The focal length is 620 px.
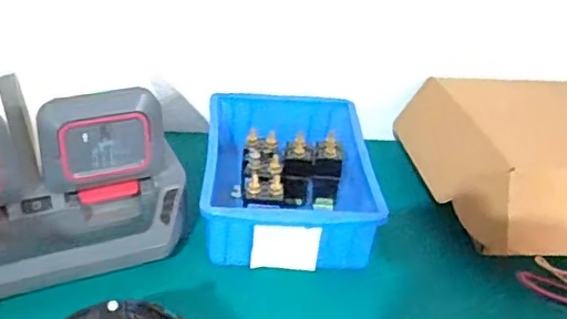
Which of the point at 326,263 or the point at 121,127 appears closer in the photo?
the point at 121,127

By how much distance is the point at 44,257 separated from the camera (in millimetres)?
553

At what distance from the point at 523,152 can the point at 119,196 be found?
1.915 feet

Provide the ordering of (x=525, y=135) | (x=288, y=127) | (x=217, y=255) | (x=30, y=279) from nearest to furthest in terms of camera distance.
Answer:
(x=30, y=279)
(x=217, y=255)
(x=288, y=127)
(x=525, y=135)

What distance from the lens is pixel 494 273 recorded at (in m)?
0.60

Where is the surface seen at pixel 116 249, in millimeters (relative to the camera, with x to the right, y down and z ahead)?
(-156, 84, 574)

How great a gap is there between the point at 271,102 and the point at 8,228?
1.128 feet

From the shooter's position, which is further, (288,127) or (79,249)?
(288,127)

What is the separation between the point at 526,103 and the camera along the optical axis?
34.61 inches

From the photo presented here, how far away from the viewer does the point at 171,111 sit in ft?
2.65

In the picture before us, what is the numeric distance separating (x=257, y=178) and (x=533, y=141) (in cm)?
48.2

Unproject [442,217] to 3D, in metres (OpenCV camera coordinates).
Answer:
(0.167, 0.061, 0.656)

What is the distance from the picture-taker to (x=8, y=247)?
0.55 meters

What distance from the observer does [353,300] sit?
1.943 feet

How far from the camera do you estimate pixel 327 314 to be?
1.918 feet

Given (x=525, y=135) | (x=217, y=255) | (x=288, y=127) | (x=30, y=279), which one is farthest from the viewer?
(x=525, y=135)

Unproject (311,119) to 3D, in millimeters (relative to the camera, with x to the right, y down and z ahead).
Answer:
(35, -50, 765)

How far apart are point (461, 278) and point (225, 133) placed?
0.32m

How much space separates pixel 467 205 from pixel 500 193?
0.120 ft

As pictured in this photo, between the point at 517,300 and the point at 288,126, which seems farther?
the point at 288,126

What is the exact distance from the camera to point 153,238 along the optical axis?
58.1 cm

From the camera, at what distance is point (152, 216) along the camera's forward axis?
0.59m

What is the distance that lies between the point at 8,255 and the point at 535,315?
47.5 cm
